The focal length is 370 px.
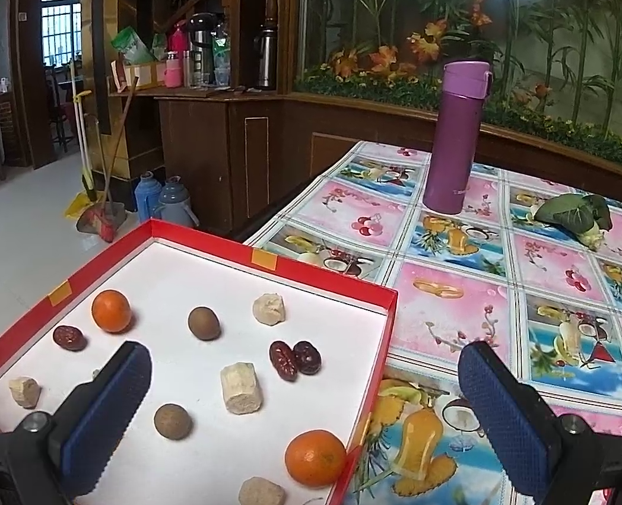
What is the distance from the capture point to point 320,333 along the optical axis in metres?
0.29

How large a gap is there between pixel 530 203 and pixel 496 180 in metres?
0.08

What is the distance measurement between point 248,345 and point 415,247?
0.24 m

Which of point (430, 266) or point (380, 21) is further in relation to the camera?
point (380, 21)

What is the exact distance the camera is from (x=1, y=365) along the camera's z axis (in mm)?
195

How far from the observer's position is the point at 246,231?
430 millimetres

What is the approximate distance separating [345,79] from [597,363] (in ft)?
4.49

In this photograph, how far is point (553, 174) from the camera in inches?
44.29

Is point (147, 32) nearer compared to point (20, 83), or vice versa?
point (147, 32)

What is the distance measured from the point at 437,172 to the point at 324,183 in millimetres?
166

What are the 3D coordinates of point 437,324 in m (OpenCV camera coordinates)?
(0.114, 0.066, 0.313)

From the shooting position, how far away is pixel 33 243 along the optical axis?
170.0 centimetres

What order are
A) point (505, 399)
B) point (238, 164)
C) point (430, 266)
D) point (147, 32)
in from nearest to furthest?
point (505, 399)
point (430, 266)
point (238, 164)
point (147, 32)

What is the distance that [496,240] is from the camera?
447mm

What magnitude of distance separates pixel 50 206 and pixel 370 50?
7.492 feet

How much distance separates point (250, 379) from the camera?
8.59 inches

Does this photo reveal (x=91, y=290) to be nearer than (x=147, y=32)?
Yes

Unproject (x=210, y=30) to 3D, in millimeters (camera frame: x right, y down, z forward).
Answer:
(-493, -1093, 1514)

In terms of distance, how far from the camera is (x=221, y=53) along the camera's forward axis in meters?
1.51

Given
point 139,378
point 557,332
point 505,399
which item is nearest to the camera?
point 505,399

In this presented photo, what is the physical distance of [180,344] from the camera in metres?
0.26

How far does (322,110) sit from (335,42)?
0.999 feet

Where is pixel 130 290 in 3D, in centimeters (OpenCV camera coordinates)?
(-16.2, 3.5, 30.0)
